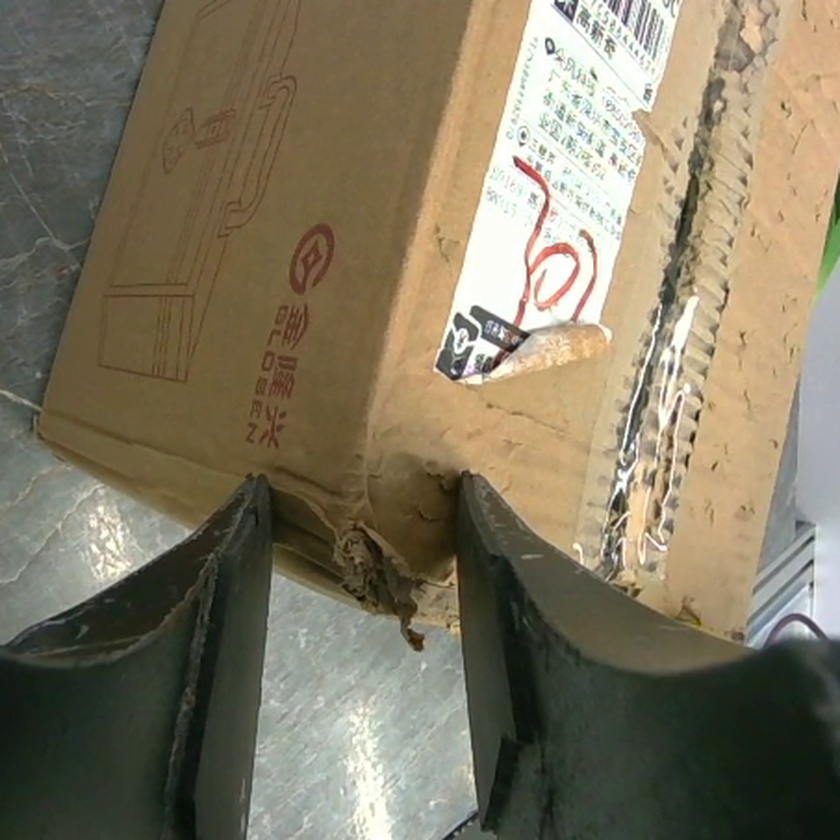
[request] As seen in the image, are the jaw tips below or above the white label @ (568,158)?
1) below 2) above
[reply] 1
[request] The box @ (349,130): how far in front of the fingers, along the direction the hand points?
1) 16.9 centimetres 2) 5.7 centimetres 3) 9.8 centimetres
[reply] 2
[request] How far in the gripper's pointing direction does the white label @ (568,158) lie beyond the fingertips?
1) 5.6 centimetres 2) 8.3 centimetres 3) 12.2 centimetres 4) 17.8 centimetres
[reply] 1
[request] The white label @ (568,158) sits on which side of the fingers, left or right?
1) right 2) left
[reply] 1
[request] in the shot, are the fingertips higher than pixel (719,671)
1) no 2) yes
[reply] 2
